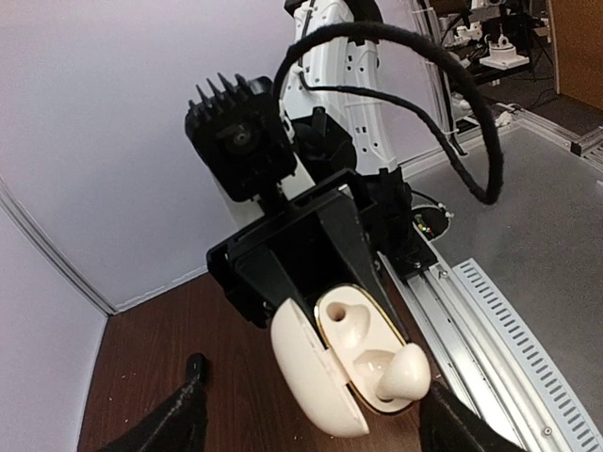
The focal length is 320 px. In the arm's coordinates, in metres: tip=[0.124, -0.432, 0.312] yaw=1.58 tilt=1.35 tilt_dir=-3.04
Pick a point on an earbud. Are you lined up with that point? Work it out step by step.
Earbud: pixel (405, 380)
Going straight down, the gripper lands at: (313, 399)
Offset right in the image ~ 0.030 m
Offset up in the image ~ 0.001 m
Image right, in the arm's axes = (cos(yaw), sin(yaw)) = (cos(1.58), sin(1.58)) = (-0.009, 1.000)
Image up, in the arm's axes = (-sin(yaw), cos(yaw)) = (-1.000, -0.009)
Move = offset right * image right + offset up * image up = 0.030 * (-0.009, 1.000) + 0.001 * (-1.000, -0.009) = (-0.001, 0.030) m
Target = tip + move = (0.124, -0.432) + (-0.001, 0.030) = (0.123, -0.402) m
Distance to move = sqrt((-0.001)**2 + 0.030**2) = 0.030 m
Lined up (within 0.02 m)? 0.030 >= 0.02, so no
